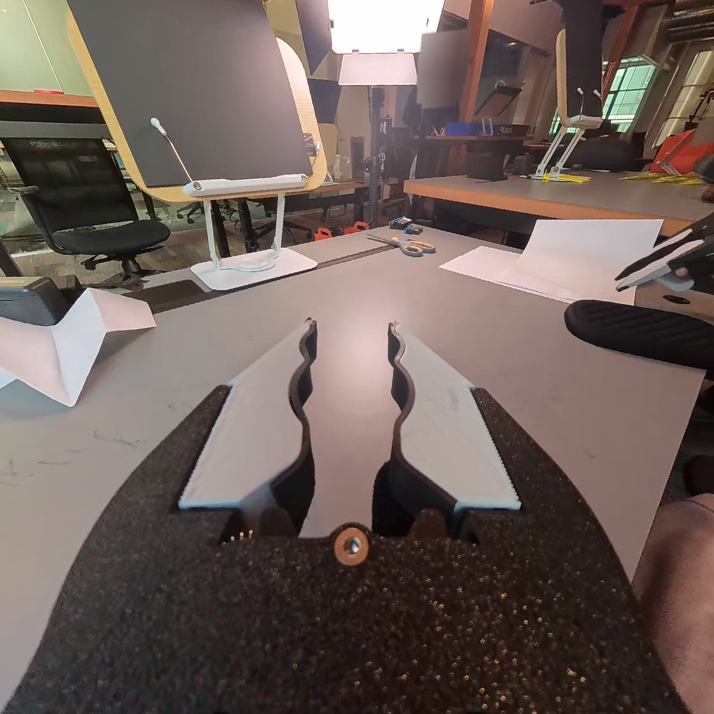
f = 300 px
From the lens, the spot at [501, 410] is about 87 mm away.
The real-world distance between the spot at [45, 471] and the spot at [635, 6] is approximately 8685 mm.
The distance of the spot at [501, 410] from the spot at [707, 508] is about 309 mm.
